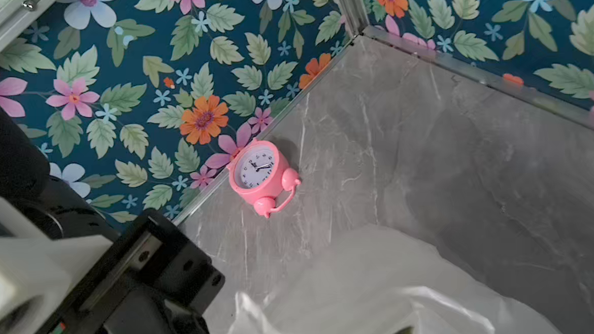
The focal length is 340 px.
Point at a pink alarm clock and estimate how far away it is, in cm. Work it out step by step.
Pixel: (260, 173)
Edge pixels: (243, 198), (283, 157)
Span in pixels = √((283 − 243)² + (198 − 157)²) = 57 px
True span ≈ 9.6 cm
Depth = focal length × true span / span in pixels = 340 × 9.6 / 57 = 57.3 cm
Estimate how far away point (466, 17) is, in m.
0.51
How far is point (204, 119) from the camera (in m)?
0.69
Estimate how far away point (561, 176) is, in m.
0.42
